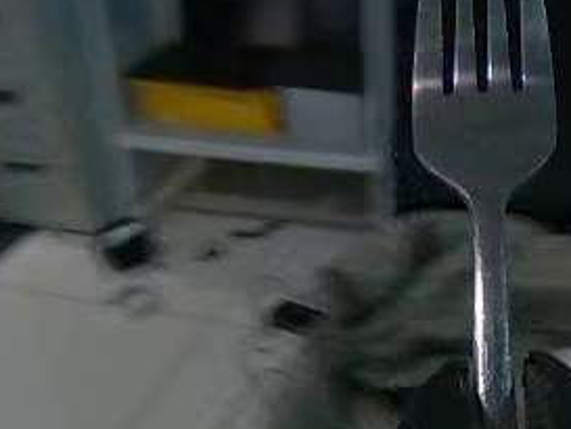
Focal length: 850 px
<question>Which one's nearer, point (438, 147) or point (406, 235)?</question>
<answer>Point (438, 147).</answer>
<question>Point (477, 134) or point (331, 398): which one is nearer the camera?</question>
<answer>Point (477, 134).</answer>
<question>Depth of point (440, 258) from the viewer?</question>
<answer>667 millimetres.</answer>
